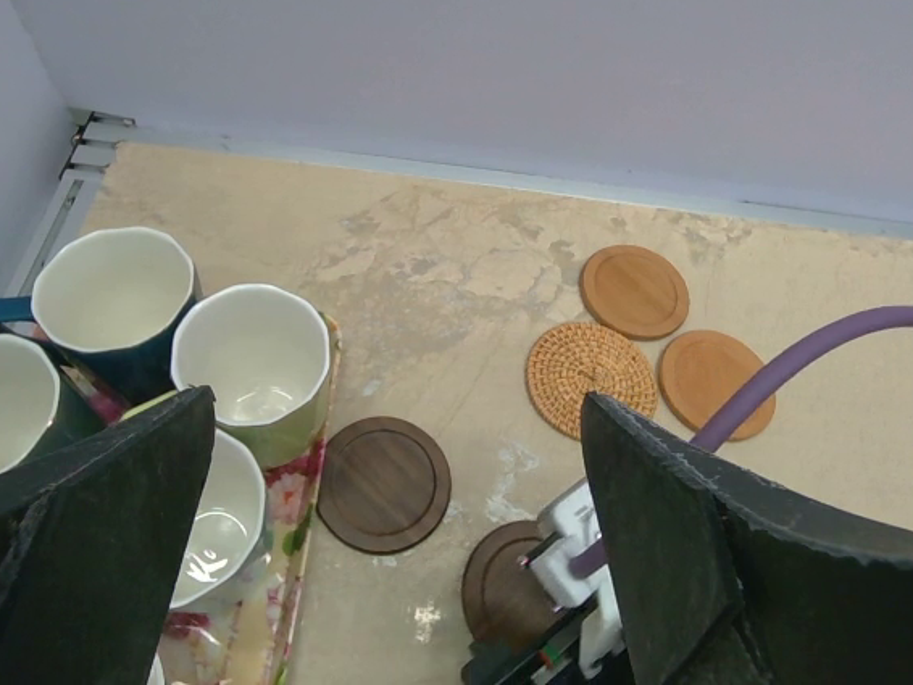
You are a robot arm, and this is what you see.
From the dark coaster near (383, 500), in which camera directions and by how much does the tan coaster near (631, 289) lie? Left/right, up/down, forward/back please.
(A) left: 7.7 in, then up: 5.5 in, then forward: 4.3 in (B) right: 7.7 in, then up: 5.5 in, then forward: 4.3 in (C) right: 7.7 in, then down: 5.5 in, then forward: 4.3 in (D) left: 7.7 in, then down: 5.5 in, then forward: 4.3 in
B
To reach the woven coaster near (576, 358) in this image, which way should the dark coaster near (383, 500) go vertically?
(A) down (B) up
B
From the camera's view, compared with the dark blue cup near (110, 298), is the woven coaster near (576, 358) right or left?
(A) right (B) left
A
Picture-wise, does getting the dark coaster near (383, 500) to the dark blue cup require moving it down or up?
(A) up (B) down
A
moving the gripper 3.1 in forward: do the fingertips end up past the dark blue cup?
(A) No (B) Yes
A
